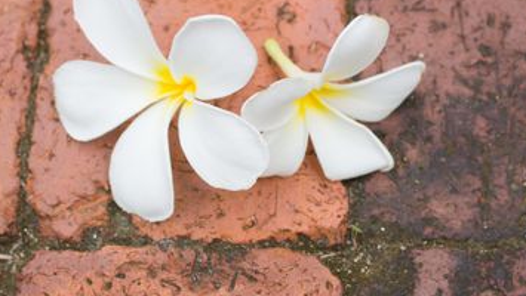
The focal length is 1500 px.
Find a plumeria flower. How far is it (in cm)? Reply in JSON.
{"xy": [157, 96], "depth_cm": 47.7}
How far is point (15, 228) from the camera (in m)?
0.49
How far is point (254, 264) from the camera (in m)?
0.48
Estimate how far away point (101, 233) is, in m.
0.49
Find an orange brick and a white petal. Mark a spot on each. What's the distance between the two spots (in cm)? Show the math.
Orange brick: pixel (166, 11), depth ~ 51.3 cm
White petal: pixel (144, 165), depth ~ 46.8 cm
Offset in the image plane ~ 5.2 cm
Depth offset = 51.3 - 46.8 = 4.5 cm
Distance = sqrt(offset in the image plane**2 + depth offset**2) = sqrt(5.2**2 + 4.5**2) = 6.9 cm
